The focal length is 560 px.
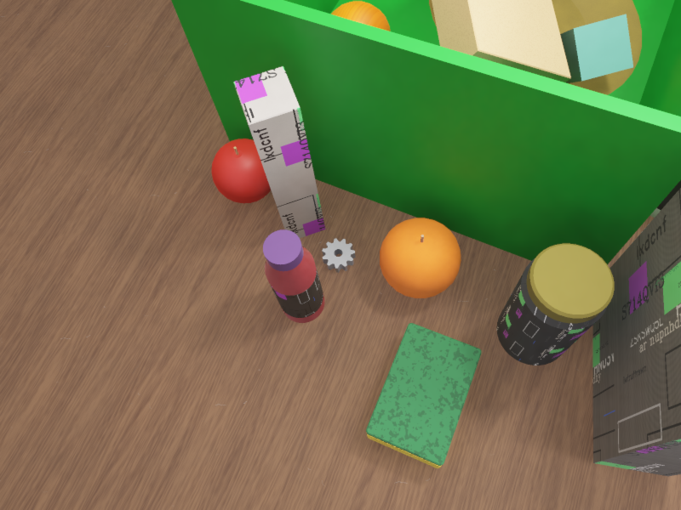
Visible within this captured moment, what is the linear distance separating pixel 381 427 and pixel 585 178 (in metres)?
0.25

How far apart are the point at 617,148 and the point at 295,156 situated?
9.24 inches

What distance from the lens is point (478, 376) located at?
502mm

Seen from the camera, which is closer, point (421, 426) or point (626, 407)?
point (626, 407)

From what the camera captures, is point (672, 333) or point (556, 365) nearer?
point (672, 333)

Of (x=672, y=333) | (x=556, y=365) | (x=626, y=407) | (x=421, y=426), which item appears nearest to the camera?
(x=672, y=333)

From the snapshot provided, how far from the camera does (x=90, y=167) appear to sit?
0.63 metres

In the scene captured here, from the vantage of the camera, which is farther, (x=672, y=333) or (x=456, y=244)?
(x=456, y=244)

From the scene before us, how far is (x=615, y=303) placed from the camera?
46.1 cm

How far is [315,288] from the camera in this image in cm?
48.7

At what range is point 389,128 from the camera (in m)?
0.47

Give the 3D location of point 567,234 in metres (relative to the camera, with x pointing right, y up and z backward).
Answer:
(0.194, 0.018, -0.480)

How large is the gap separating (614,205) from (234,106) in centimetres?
35.2

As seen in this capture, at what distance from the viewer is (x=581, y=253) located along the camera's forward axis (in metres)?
0.41

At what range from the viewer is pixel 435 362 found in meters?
0.48

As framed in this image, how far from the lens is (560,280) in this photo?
15.71 inches

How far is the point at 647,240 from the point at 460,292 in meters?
0.17

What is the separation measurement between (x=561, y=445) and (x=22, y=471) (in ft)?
1.53

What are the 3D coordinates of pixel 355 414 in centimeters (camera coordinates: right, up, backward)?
(1.3, -14.1, -49.6)

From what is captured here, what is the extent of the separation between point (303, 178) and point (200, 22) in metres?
0.15

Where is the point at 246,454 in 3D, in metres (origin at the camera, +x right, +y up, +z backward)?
(-0.082, -0.173, -0.488)

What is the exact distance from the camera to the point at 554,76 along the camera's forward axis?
0.47m

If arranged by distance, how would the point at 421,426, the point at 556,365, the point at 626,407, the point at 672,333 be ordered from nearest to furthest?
the point at 672,333
the point at 626,407
the point at 421,426
the point at 556,365
